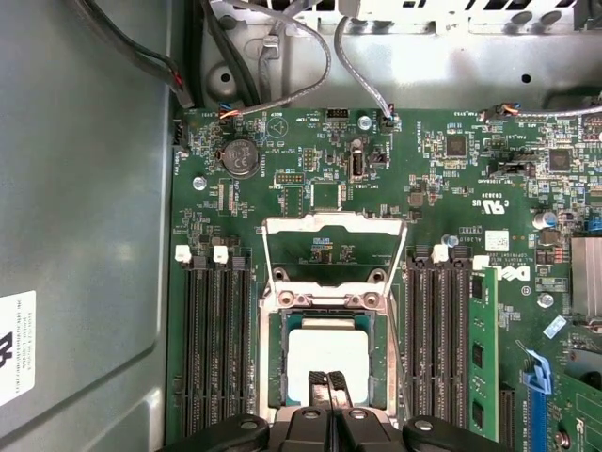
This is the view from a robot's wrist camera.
Q1. Does the cpu cover near column 335, row 222 fall at a range of less than 7 cm from the camera? Answer yes or no.
A1. No.

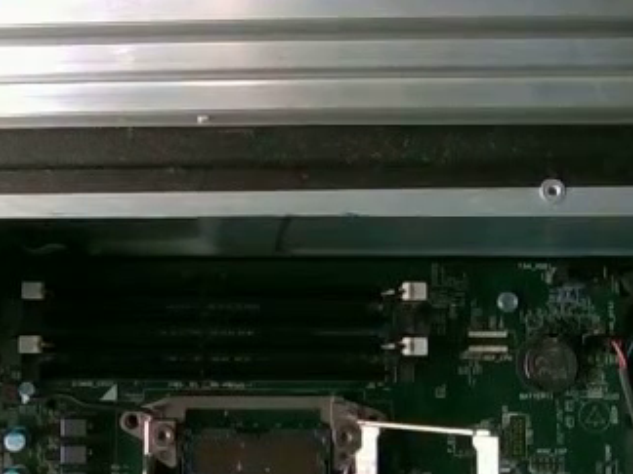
Q2. Does the spot at column 534, row 258 fall at a range of less than 13 cm from the camera? Answer yes or no.
A2. No.

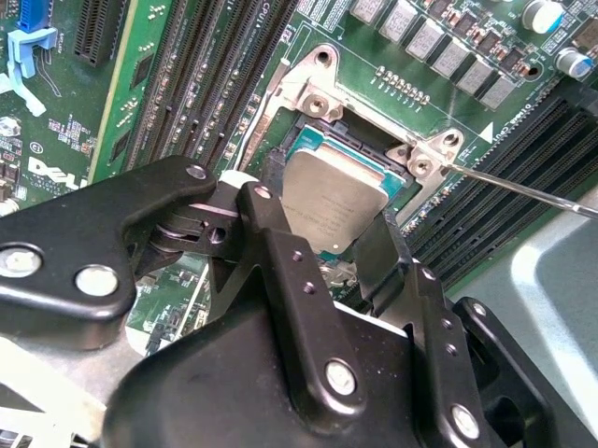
Q3. Does the thin metal lever rod near column 524, row 192 fall at a range of less than 5.8 cm from the camera? Answer yes or no.
A3. No.

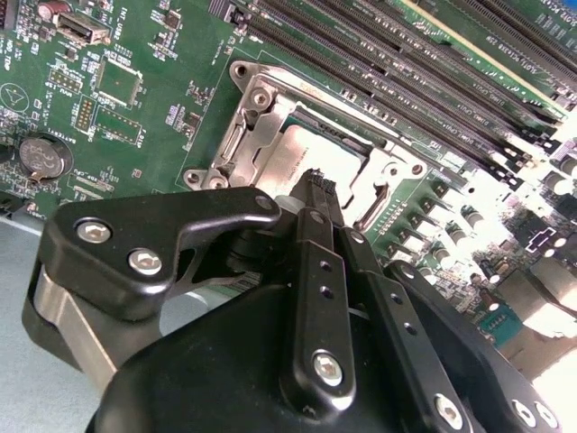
Q4. Does the cpu cover near column 262, row 116 fall at a range of less than 9.1 cm from the camera? Answer yes or no.
A4. No.

